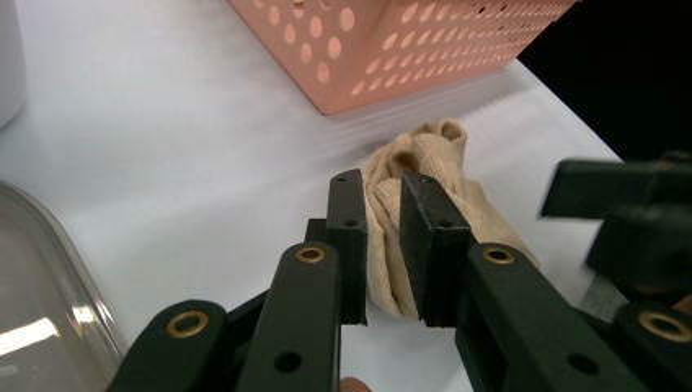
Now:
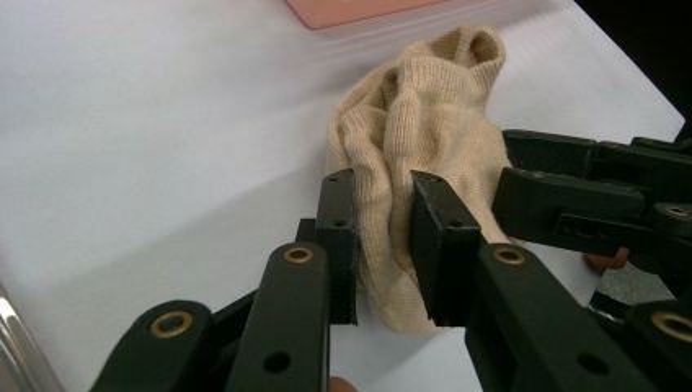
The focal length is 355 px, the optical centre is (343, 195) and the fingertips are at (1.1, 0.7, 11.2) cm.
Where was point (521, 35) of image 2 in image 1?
[495, 113]
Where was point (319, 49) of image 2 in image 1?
[331, 131]
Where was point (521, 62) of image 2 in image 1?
[497, 137]
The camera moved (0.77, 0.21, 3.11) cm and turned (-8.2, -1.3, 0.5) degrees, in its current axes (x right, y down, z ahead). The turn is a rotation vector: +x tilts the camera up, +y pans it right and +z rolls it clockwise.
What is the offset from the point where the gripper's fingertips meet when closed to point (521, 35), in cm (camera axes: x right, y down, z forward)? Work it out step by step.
Match in image 1: (495, 113)
Lens distortion: small, but there's too little parallax to triangulate reliably
Depth by eye: about 25.6 cm
Right of the camera: about 13.0 cm
Down from the camera: about -11.7 cm
From the fingertips = (right, down, depth) - fingertips = (13.0, -11.7, 25.6) - (1.1, 0.7, 11.2) = (11.9, -12.4, 14.4) cm
Between the fingers? no
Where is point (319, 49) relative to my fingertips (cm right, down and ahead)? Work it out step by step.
Match in image 1: (331, 131)
Lens distortion: small
Corrected for the turn = (331, 131) rotated by (8.2, 1.3, -0.5) degrees = (338, 77)
Disparity in y = 77 - 49 = 28 px
Pixels from centre = 77 - 195 = -118 px
Depth = (focal length * move down - pixels from centre * move ahead) / disparity = (355 * 0.21 - (-118) * 3.11) / 28 = (74.55 - (-366.98)) / 28 = 441.53 / 28 = 15.8 cm
Right of the camera = (x - centre x) * depth / focal length = (319 - 343) * 15.8 / 355 = -1.1 cm
Down from the camera = (y - centre y) * depth / focal length = (49 - 195) * 15.8 / 355 = -6.5 cm
From the fingertips = (right, down, depth) - fingertips = (-1.1, -6.5, 15.8) - (1.1, 0.7, 11.2) = (-2.2, -7.2, 4.6) cm
Between the fingers? no
